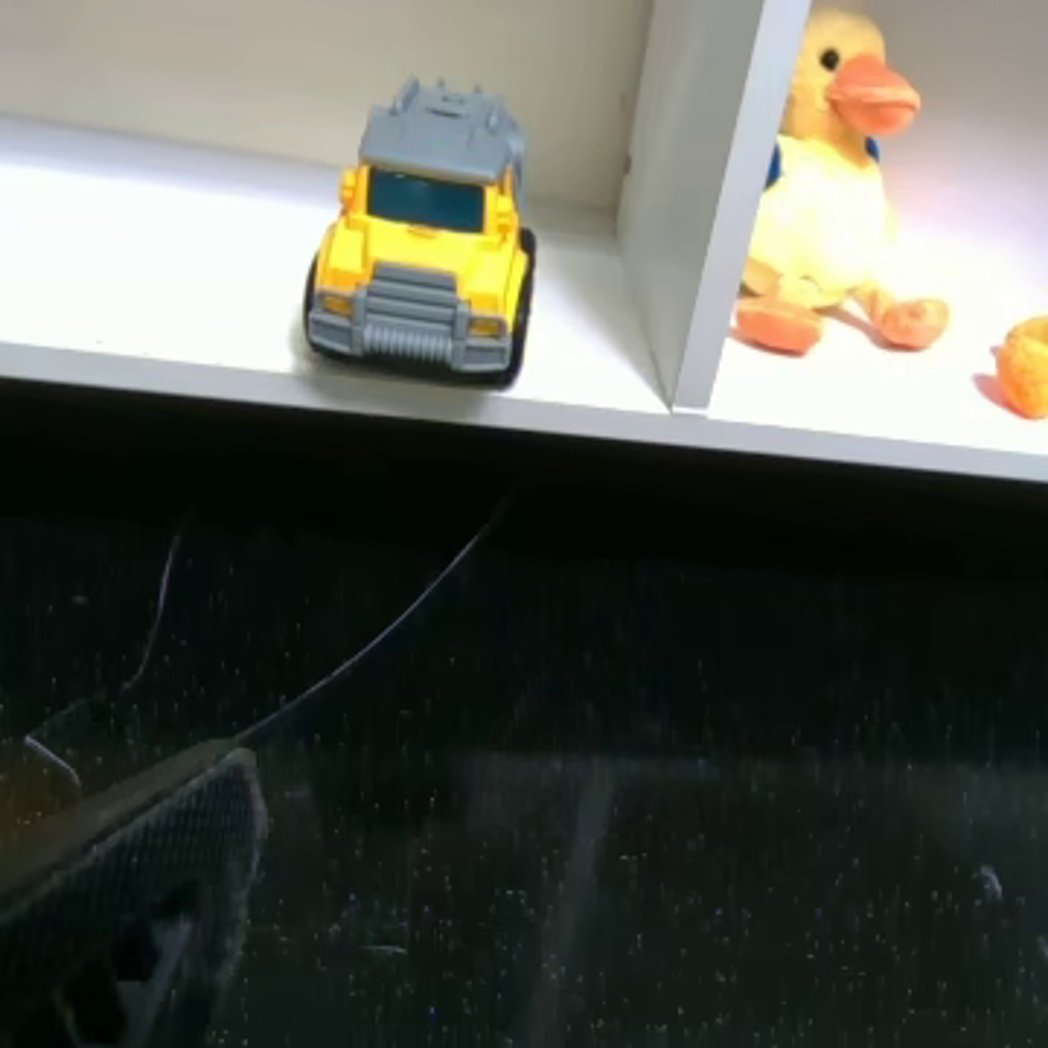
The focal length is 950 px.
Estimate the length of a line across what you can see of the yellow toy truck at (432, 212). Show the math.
Physical size ≈ 8.4 cm
Opposite edges: (406, 370), (452, 92)
Size in the image = √((452 - 406)² + (370 - 92)²) = 282 px
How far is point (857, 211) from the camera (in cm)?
36.1
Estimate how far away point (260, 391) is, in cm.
27.6
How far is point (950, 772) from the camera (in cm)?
32.2
